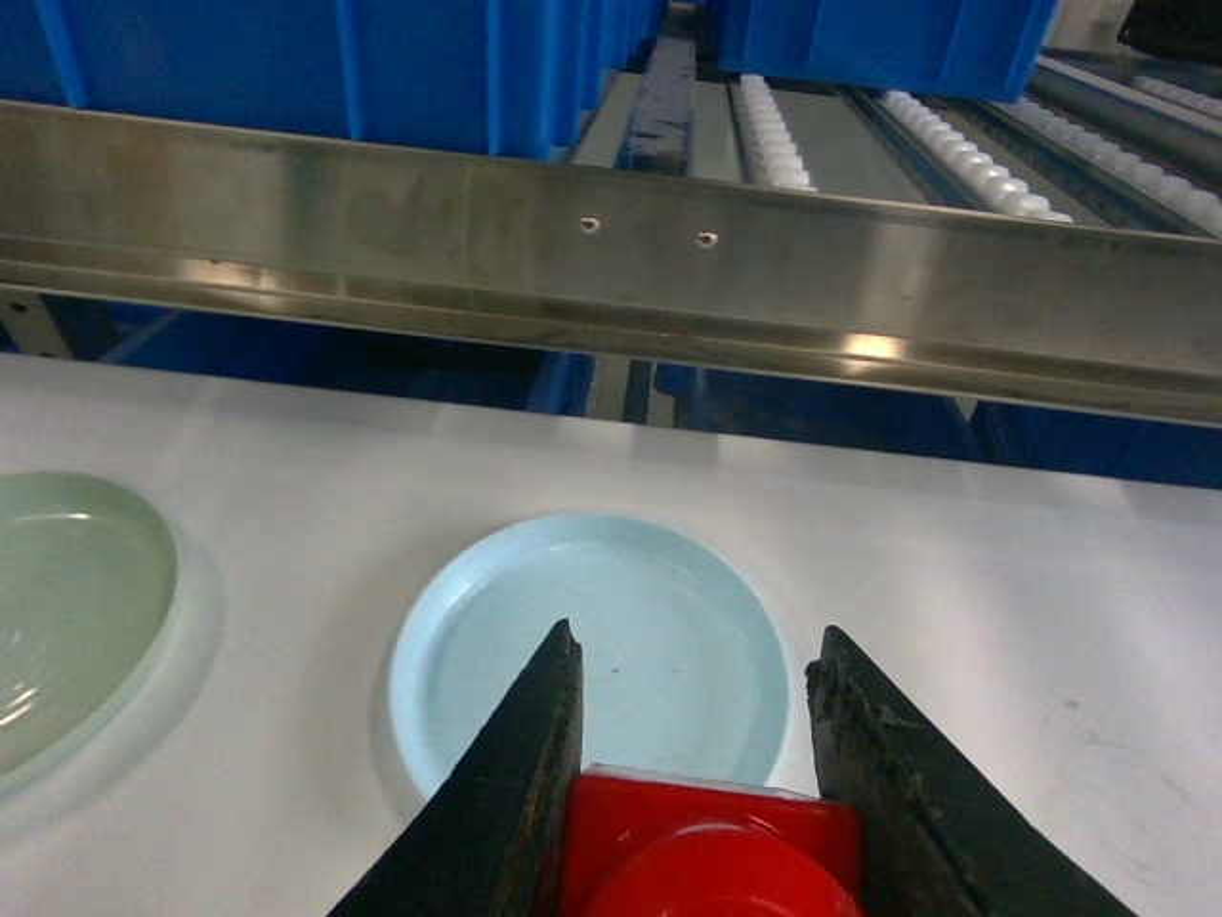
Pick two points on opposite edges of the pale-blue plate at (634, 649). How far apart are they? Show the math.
Physical size: about 18.2 cm
Edge pixels: (392, 659), (777, 644)
Size in the image = sqrt((777 - 392)^2 + (659 - 644)^2) = 385 px
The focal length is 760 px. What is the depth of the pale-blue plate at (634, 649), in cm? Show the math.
Depth = focal length * physical size / size in the image = 760 * 18.2 / 385 = 35.9 cm
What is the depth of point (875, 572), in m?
0.433
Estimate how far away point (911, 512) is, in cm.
46.7
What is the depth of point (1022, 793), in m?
0.351
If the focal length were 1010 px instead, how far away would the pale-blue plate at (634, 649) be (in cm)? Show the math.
Depth = focal length * physical size / size in the image = 1010 * 18.2 / 385 = 47.7 cm
